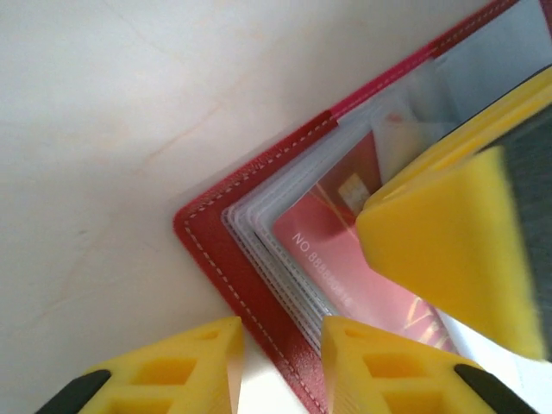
Q1. Give me the range from the camera to the surface at column 514, row 39. Answer in cm. A rough figure will do.
A1. 12

Q2. Give me the range from the camera to the card holder @ column 204, row 250. Answer in cm. A rough figure will do.
A2. 9

Q3. Give me the range from the camera to the surface at column 520, row 380. Answer in cm. A rough figure will do.
A3. 15

